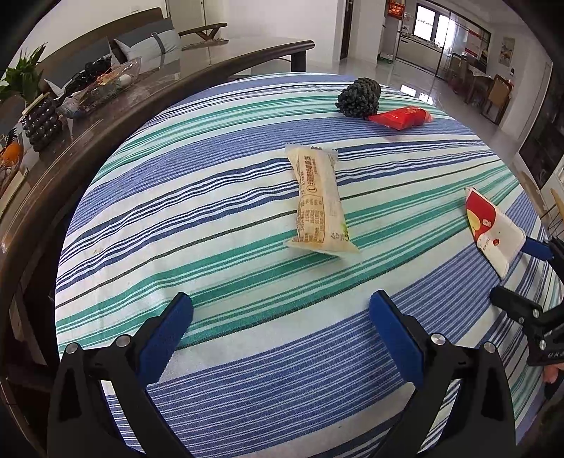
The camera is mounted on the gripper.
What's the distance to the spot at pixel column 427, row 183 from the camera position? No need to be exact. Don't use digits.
Seventeen centimetres
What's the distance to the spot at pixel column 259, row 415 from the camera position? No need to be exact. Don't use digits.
Eight centimetres
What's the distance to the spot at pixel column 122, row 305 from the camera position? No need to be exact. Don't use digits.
Eleven centimetres
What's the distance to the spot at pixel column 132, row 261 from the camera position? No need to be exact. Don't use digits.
Twelve centimetres
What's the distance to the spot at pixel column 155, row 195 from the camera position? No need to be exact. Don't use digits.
Sixteen centimetres
